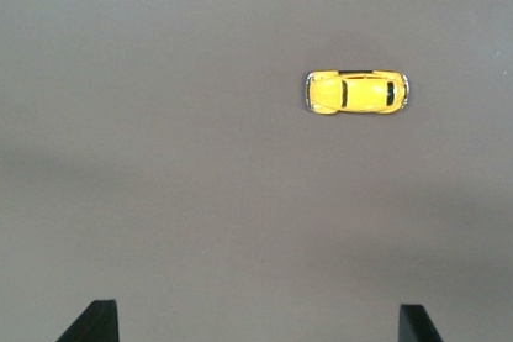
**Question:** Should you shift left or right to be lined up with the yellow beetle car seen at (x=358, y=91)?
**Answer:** Right

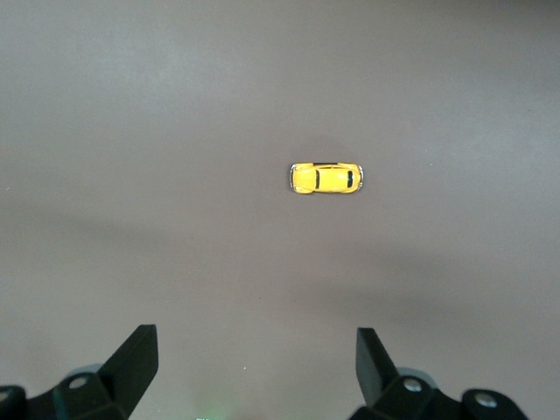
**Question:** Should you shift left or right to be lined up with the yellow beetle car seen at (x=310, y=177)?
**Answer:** Right

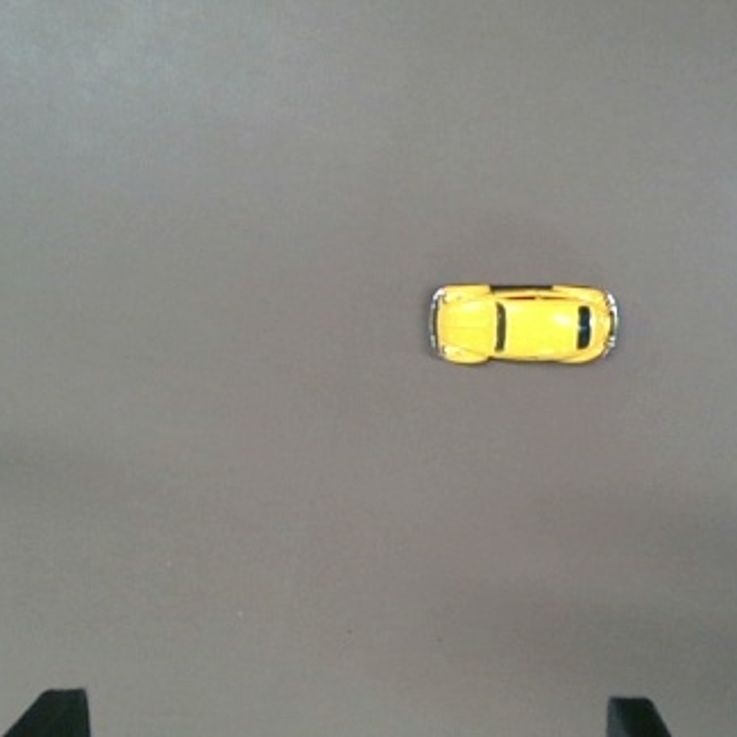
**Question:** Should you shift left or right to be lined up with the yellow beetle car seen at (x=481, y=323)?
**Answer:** Right

